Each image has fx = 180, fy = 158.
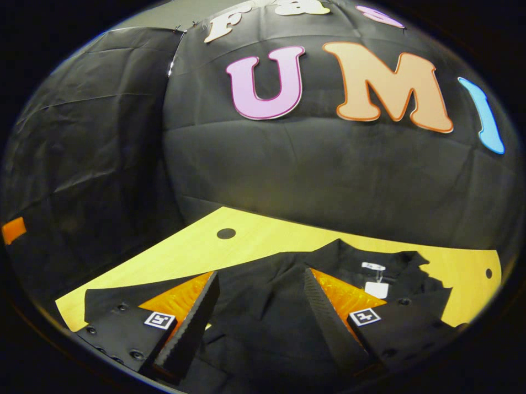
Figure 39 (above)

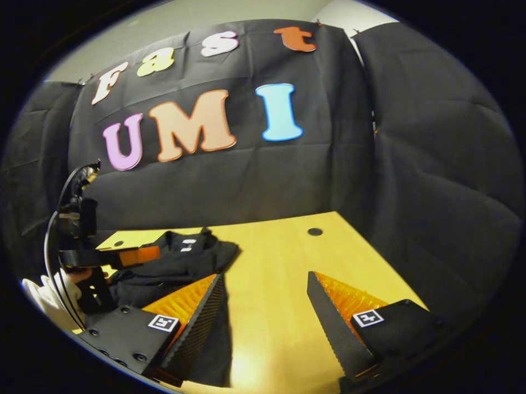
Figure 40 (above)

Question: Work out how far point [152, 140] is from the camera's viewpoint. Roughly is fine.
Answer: 678 millimeters

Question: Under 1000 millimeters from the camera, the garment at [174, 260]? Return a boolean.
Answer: True

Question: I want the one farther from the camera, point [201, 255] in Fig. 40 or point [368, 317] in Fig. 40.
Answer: Point [201, 255] in Fig. 40

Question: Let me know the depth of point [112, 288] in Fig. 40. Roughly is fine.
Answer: 302 millimeters

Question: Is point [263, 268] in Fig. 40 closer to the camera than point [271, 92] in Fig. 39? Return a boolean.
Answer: True

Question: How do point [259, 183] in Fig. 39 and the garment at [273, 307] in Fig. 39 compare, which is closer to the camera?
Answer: The garment at [273, 307] in Fig. 39

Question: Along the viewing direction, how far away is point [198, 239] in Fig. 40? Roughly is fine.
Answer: 611 millimeters

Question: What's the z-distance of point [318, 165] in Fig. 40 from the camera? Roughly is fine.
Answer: 724 millimeters

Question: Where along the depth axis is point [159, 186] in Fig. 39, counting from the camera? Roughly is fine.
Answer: 875 millimeters

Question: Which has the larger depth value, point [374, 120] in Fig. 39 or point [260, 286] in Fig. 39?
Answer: Point [374, 120] in Fig. 39

